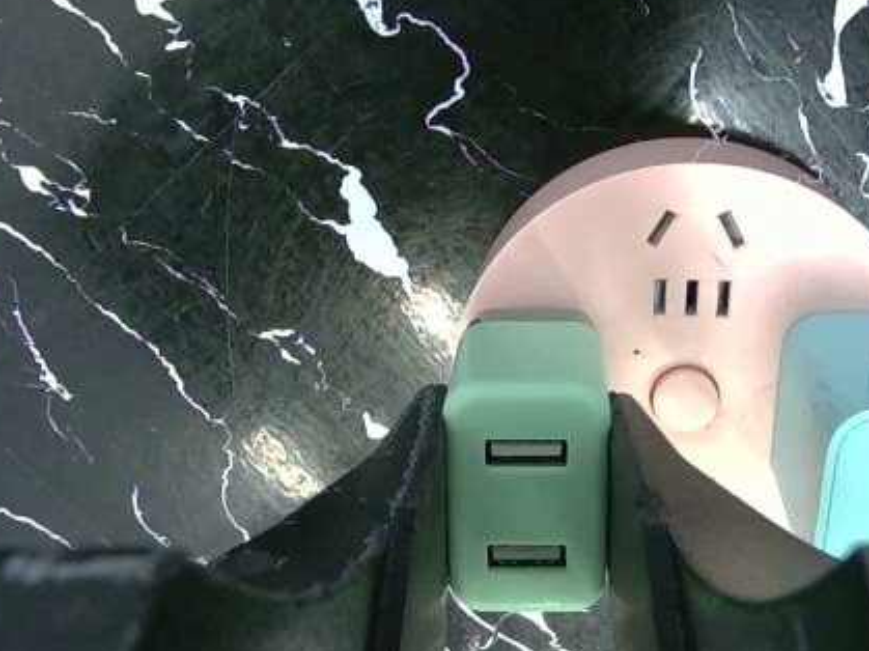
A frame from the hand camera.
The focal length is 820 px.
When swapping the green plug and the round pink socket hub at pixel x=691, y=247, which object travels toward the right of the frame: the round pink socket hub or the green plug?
the green plug

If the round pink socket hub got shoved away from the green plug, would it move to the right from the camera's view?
yes

